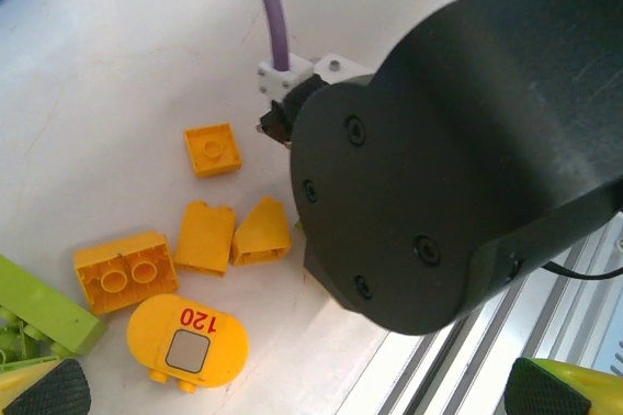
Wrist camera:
Operator: The two-stud orange brick @ (124, 270): still ahead of the fingertips after they advance 0.3 metres in the direction they face?
Robot: No.
Operator: Could you tell me how far to the left or right the two-stud orange brick @ (124, 270) is from the fingers?
Robot: It's 0.09 metres to the left.
